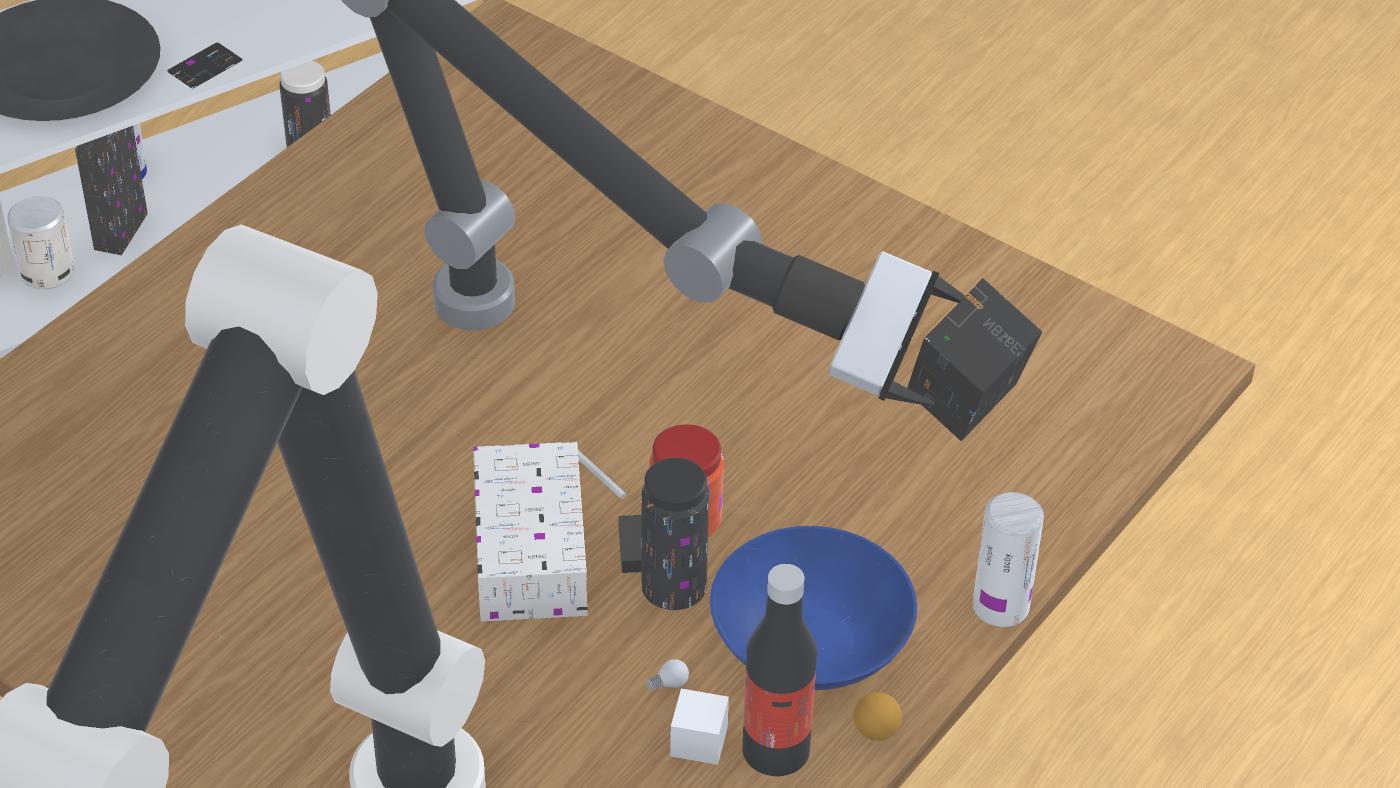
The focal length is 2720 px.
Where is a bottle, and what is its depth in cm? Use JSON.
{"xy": [780, 680], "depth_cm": 230.3}
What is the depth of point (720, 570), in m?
2.491
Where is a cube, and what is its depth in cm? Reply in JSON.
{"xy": [699, 726], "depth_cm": 238.0}
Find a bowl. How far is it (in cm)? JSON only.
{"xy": [838, 599], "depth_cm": 253.3}
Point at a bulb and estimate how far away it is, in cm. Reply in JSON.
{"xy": [669, 675], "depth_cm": 244.8}
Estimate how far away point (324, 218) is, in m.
2.910
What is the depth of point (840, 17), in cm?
419.0
